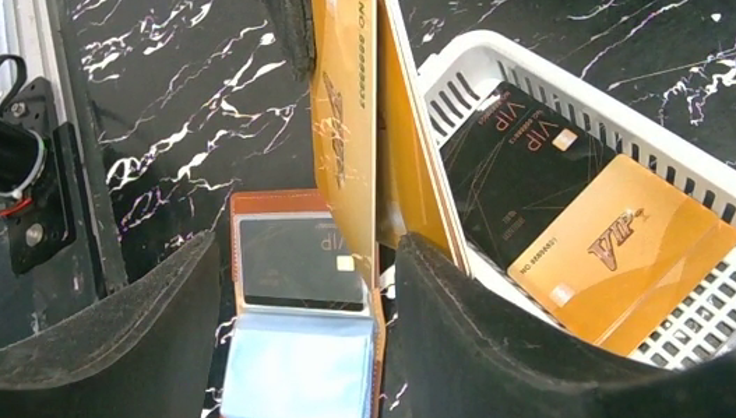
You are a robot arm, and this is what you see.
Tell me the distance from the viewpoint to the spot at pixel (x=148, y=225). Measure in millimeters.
459 mm

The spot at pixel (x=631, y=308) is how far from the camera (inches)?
11.8 in

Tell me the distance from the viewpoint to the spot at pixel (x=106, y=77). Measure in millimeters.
536 mm

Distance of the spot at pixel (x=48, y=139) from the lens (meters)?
0.533 m

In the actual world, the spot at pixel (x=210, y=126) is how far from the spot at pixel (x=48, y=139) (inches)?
7.3 in

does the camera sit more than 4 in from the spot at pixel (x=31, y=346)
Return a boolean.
False

